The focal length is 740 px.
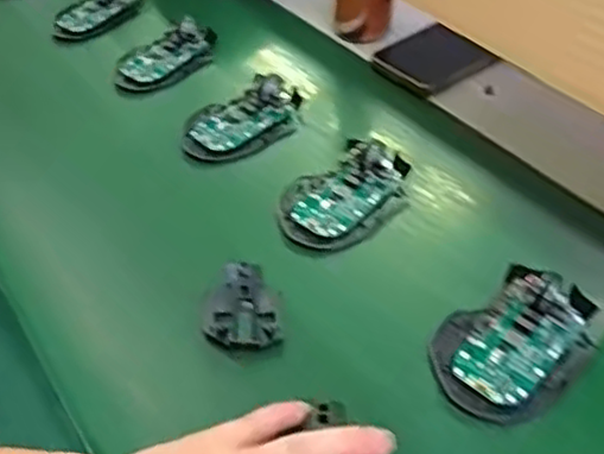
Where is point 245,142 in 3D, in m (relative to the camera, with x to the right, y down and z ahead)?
(-0.051, -0.073, 0.628)

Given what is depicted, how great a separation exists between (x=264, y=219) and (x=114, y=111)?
18.0cm

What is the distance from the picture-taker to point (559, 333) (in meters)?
0.501

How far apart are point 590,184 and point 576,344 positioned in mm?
185

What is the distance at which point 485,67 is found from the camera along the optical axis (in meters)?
0.677

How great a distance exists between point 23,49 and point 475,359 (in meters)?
0.538

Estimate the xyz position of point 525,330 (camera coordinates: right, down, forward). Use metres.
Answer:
(0.134, 0.063, 0.499)

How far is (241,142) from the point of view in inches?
24.68

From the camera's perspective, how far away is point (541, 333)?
1.638 ft

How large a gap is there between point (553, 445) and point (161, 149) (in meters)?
0.369

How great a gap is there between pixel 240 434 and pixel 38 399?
13.9cm

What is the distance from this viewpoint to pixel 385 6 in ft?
2.323

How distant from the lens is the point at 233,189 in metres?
0.631

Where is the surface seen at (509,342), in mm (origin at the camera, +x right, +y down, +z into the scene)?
(123, 70, 492)

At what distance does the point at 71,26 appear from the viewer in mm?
753

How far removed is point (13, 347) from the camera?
1.510 feet

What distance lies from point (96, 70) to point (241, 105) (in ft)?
0.564

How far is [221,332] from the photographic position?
48.8 cm
